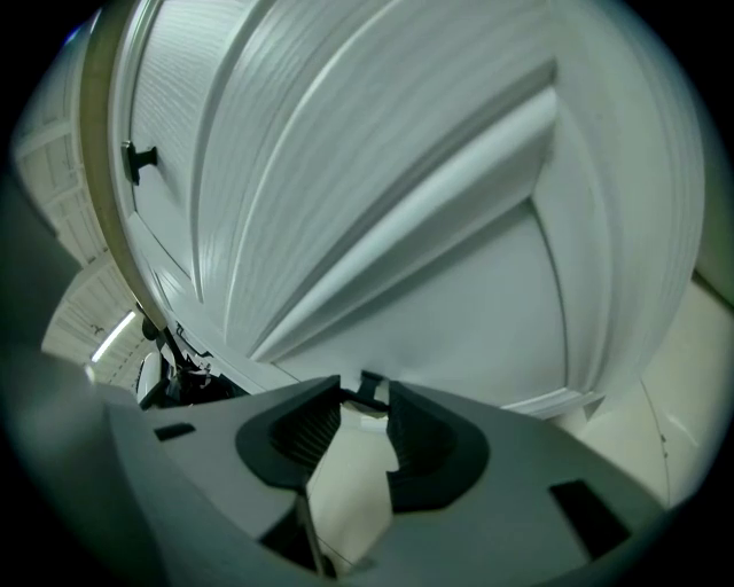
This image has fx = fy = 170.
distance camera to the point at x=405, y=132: 2.8 cm.
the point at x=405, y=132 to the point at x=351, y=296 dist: 5.0 cm.
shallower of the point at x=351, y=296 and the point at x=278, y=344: The point at x=351, y=296.
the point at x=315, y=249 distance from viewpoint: 5.4 cm.
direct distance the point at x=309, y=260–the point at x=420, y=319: 5.0 cm.
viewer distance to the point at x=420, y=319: 7.1 cm.
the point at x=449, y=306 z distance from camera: 6.3 cm.
